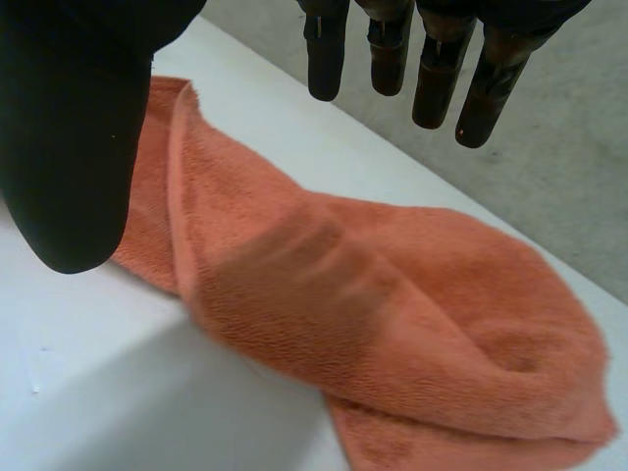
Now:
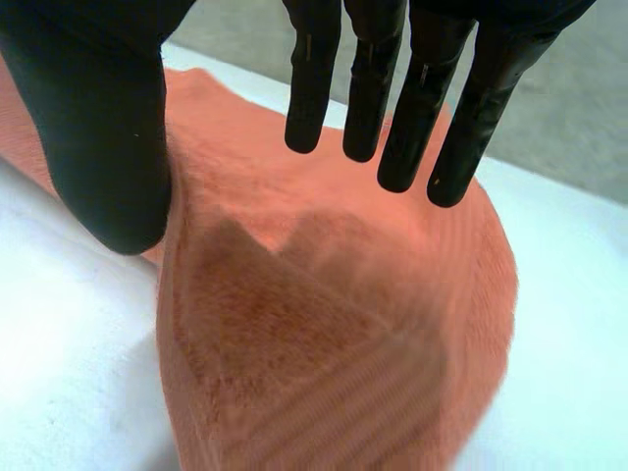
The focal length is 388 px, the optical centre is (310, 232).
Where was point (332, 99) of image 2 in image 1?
[426, 167]
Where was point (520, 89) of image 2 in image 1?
[625, 213]
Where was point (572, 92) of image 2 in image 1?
out of view
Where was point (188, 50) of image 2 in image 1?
[300, 83]
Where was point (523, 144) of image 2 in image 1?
[611, 266]
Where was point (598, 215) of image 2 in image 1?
out of view
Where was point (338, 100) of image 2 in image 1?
[432, 169]
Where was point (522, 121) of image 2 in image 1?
[617, 244]
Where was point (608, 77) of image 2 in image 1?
out of view
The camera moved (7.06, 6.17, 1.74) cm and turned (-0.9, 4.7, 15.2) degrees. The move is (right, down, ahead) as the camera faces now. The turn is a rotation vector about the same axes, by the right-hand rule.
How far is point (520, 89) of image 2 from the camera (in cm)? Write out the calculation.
Same point in image 1: (625, 213)
Lens distortion: small
With the camera's turn undone = (625, 213) rotated by (0.9, -4.7, -15.2) degrees = (561, 135)
Shift in y = 135 − 89 = 46 px
Pixels from centre = 135 − 232 = -97 px
Depth = (focal length × move down − pixels from centre × move ahead) / shift = (388 × 6.17 − (-97) × 1.74) / 46 = (2393.96 − (-168.78)) / 46 = 2562.74 / 46 = 55.7 cm
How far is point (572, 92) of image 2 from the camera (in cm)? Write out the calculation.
Same point in image 1: out of view, so can't triangulate
Depth by eye ≈ 53.2 cm
